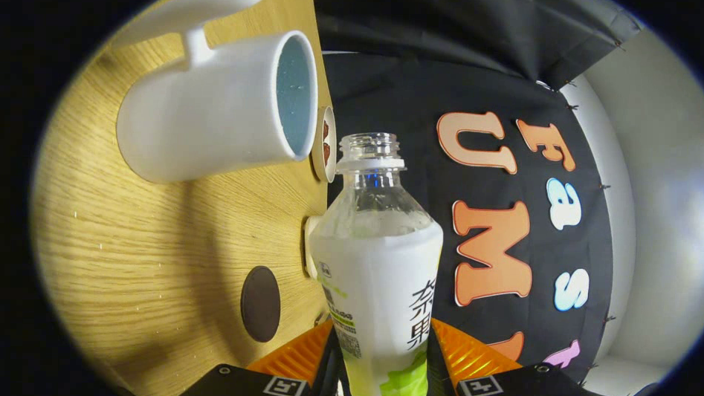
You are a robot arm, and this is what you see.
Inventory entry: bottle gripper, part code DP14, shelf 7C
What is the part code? The part code is DP14.
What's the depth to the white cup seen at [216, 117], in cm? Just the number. 7.9
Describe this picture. A gripper with orange fingers holds a clear-necked bottle with a white label near a white mug on a wooden-looking table, with colourful letters on a black backdrop behind.
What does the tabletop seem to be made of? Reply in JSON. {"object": "tabletop", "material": "wood"}
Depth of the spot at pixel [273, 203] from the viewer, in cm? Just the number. 32.8
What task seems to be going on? A gripper seems to be holding an uncapped bottle above a wooden table, perhaps to place it or pour from it.
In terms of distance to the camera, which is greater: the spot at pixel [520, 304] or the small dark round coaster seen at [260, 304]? spot at pixel [520, 304]
